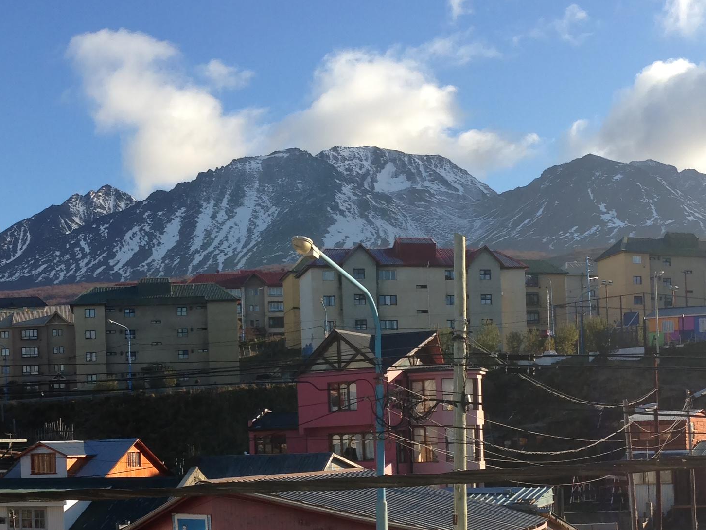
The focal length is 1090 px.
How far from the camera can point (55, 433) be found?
78.5m

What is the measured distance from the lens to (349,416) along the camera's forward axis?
56.4 meters

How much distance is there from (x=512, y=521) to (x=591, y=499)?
28.5m

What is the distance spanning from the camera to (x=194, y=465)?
2933cm

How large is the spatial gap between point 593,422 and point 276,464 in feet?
102

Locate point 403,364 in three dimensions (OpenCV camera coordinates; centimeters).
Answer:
(189, 355, 3832)

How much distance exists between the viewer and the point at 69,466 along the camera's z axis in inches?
1686

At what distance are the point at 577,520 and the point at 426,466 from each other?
766 centimetres

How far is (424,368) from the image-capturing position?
4480 cm

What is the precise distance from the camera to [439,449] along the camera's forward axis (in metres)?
40.6

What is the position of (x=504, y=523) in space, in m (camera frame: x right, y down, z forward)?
(3.52, 5.98, 24.51)

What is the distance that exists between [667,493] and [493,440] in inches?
539

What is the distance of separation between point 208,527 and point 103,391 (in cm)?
6395

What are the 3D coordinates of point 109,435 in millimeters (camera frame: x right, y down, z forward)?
(-17037, 12531, 80800)

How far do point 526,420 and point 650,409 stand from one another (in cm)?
1722

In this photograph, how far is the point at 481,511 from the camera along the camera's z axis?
25910 mm

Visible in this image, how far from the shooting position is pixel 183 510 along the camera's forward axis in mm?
21180

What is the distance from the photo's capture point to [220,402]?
79.8 metres
